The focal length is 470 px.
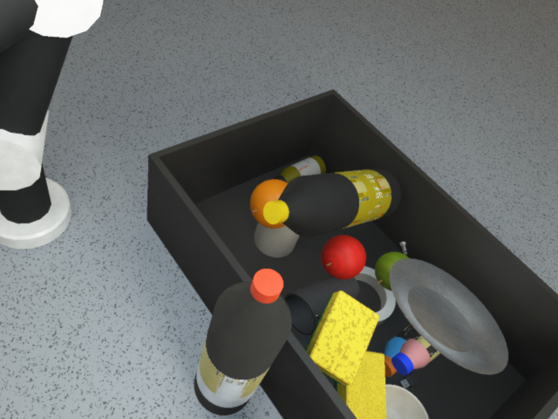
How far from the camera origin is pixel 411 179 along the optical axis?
846mm

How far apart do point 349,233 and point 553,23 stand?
1377 millimetres

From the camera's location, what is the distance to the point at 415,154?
112.9cm

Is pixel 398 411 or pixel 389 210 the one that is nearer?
pixel 398 411

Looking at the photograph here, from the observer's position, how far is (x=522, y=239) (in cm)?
103.6

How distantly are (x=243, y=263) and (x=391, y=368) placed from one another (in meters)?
0.29

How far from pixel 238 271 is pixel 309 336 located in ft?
0.73

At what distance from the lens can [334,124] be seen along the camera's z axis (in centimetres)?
94.3

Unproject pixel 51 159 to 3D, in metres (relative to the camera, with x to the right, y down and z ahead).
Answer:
(-0.433, -0.096, 0.875)

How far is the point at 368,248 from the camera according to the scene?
919 millimetres

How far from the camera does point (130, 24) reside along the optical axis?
119.2 cm

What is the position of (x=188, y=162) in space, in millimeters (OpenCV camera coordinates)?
(-150, -78, 776)

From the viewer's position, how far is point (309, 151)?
103.0cm

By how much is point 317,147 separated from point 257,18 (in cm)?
55.0

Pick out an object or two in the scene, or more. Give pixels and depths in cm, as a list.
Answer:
- sponge (342, 337): 62.9 cm
- plate (448, 316): 74.3 cm
- bottle (334, 201): 65.3 cm
- plug (409, 381): 76.3 cm

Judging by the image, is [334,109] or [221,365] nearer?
[221,365]

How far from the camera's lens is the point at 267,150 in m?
0.91
